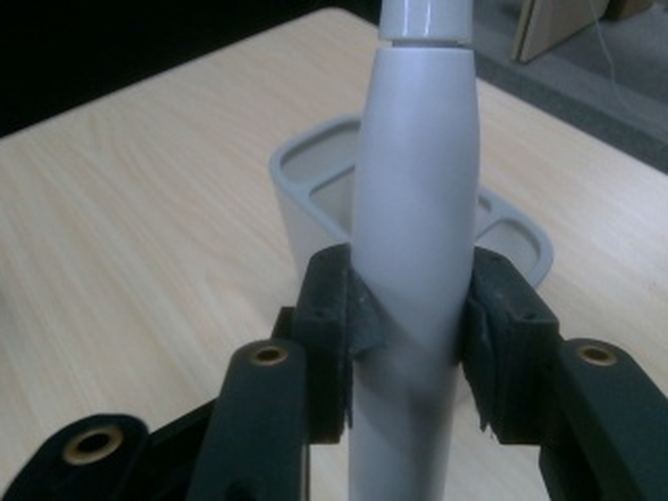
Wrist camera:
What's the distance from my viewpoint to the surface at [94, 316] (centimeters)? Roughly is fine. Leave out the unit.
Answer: 33
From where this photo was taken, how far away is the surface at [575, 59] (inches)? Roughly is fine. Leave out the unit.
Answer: 72
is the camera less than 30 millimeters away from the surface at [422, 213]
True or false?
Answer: false
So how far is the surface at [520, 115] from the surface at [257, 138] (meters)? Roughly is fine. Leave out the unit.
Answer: 0.26
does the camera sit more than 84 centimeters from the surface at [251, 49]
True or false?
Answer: false
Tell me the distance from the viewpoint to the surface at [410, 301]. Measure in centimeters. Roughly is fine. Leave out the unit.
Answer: 9
